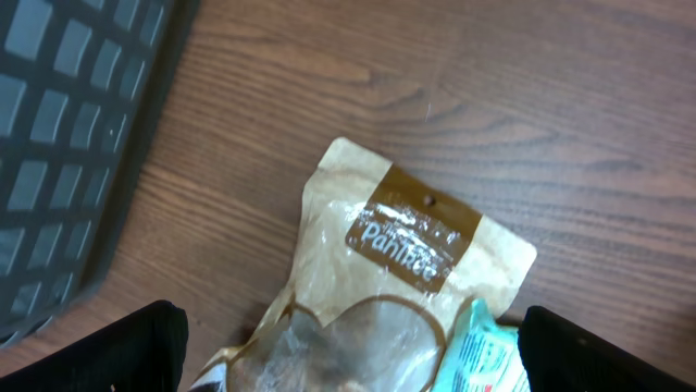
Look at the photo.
How far vertically does the teal packet sit from the gripper's forward line, in the gripper's own frame? Roughly is fine. Answer: 108 millimeters down.
Say how far the tool tip is from the tan Panitee pouch. Roughly is fine. Answer: 133 millimeters.
After a 31 millimeters push forward along its pointing axis, is the end effector still shy of the teal packet? Answer: Yes.
Give the horizontal offset in the image from the fingertips to the teal packet. Roughly is fine. Answer: 78 millimeters right.
